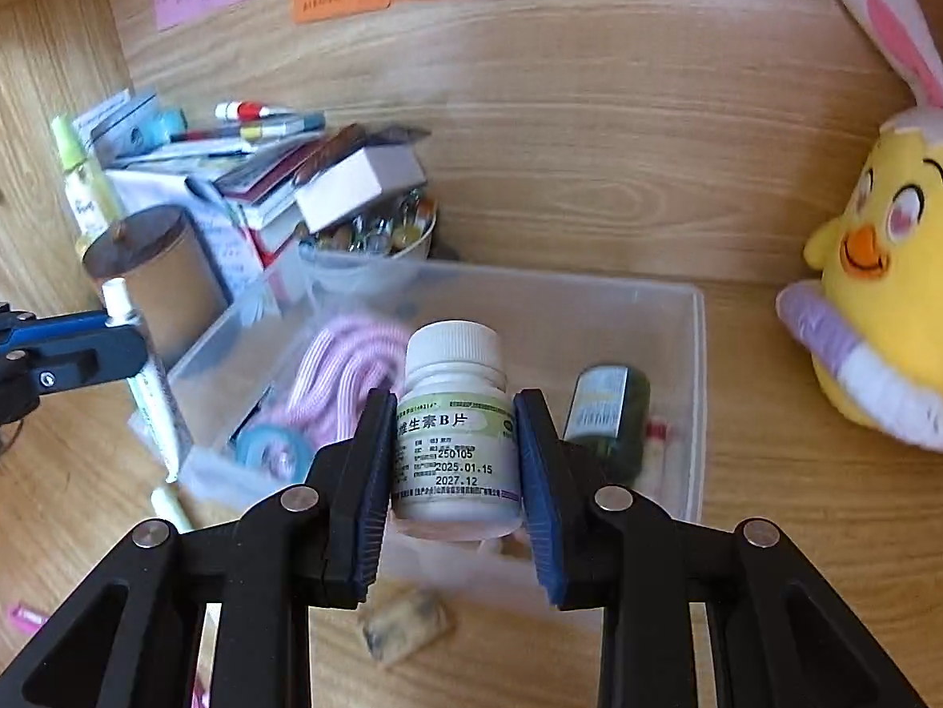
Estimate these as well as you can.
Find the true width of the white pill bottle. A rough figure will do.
1 inch
